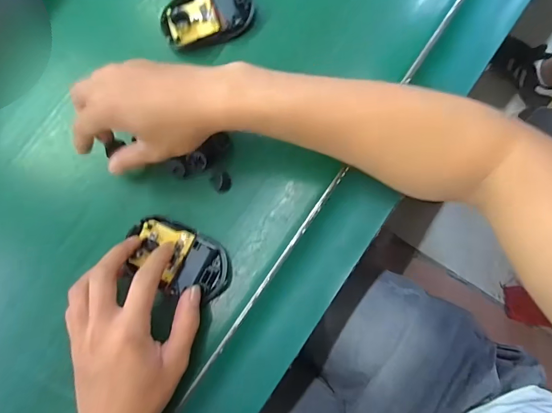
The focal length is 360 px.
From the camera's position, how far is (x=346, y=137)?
0.835ft

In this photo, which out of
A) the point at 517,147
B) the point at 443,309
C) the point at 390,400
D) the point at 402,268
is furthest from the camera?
the point at 402,268

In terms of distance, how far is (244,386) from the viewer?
29.0 cm

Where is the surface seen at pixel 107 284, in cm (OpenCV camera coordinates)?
(-12.9, 5.9, 27.2)

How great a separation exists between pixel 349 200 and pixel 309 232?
0.146ft

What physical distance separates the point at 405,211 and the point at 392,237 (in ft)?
0.284

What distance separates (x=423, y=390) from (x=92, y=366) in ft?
1.211

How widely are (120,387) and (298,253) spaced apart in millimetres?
167

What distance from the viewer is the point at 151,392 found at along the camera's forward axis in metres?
0.259

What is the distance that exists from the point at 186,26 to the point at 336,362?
45.5cm

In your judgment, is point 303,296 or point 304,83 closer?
point 304,83

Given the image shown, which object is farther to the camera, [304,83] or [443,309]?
[443,309]

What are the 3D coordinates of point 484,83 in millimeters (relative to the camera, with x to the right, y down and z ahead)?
(645, -380, 1103)

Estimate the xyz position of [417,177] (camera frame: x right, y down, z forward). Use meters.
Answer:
(0.108, -0.022, 0.273)

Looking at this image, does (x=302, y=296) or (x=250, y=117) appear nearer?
(x=250, y=117)

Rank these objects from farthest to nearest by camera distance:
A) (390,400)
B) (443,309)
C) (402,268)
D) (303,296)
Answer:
(402,268)
(443,309)
(390,400)
(303,296)

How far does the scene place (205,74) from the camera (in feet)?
0.828

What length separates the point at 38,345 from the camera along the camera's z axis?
1.479 feet

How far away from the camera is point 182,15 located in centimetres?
35.6

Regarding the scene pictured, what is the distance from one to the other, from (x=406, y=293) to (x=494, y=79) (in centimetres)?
92.3

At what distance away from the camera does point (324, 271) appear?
30.4 cm

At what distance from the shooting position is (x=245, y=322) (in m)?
0.306

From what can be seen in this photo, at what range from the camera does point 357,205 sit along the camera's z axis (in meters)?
0.309
